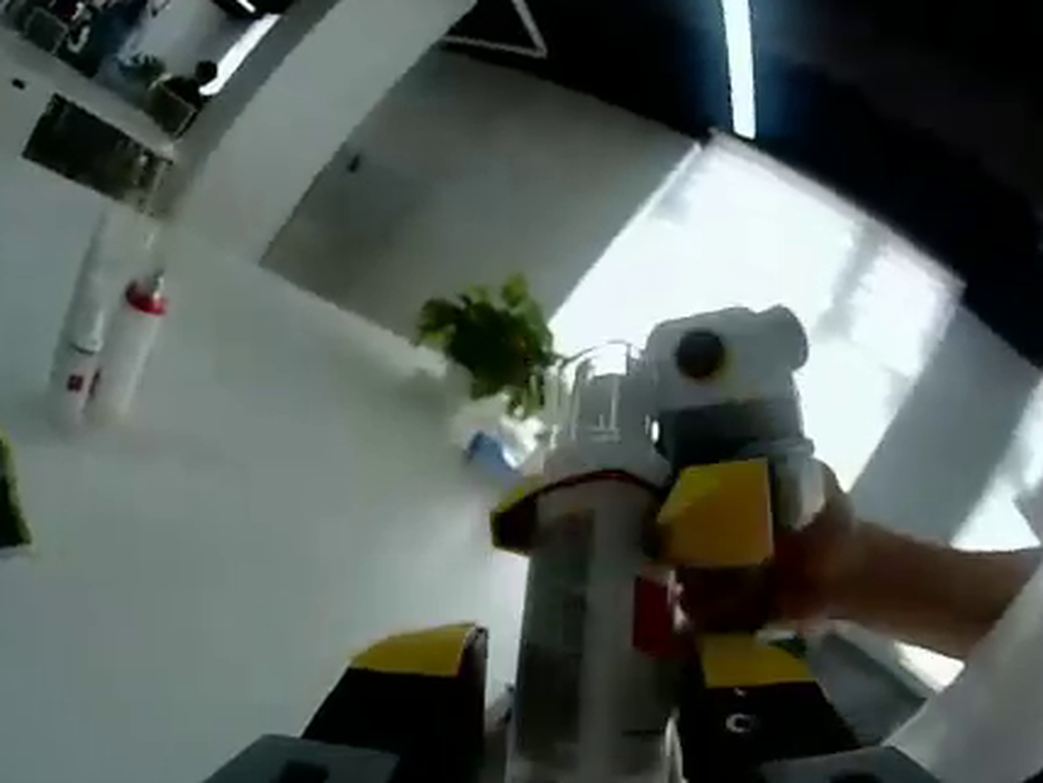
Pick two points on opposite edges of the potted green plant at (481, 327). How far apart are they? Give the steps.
Actual size ~ 29.0 cm
Edges: (469, 287), (502, 397)
Size in the image = sqrt((502 - 469)**2 + (397 - 287)**2) = 115 px
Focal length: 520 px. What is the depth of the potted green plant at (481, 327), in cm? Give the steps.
Distance = focal length * actual size / size in the image = 520 * 29.0 / 115 = 131.1 cm
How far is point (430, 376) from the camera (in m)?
1.463
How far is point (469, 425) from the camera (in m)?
1.269
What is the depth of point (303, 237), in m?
3.100
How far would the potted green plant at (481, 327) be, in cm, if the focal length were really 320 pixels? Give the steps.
Distance = focal length * actual size / size in the image = 320 * 29.0 / 115 = 80.7 cm
